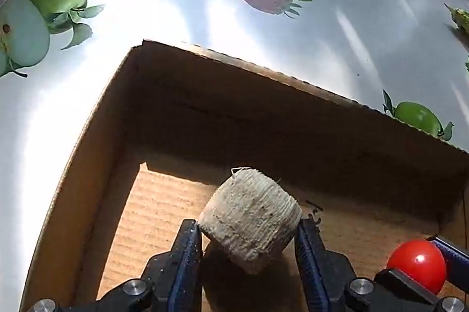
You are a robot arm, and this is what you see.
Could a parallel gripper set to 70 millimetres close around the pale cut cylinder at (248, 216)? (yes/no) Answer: yes
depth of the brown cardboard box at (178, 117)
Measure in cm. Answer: 14.9 centimetres
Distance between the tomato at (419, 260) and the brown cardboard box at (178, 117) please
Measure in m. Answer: 0.132 metres
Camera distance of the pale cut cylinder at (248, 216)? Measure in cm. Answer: 10.5 centimetres
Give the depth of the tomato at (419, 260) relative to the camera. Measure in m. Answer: 0.115 metres
